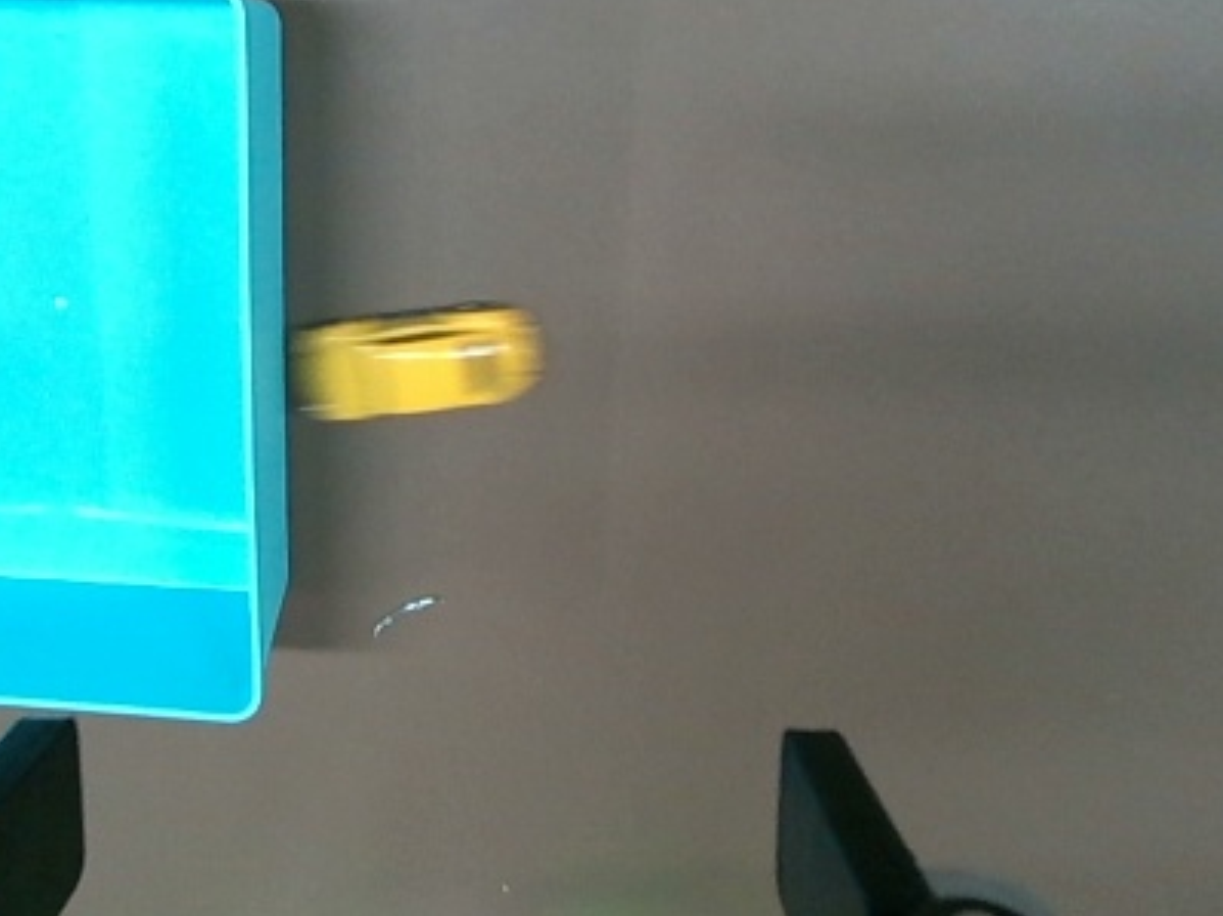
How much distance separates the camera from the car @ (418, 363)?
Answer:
22.6 inches
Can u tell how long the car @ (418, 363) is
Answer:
4.8 inches
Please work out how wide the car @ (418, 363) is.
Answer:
2.0 inches
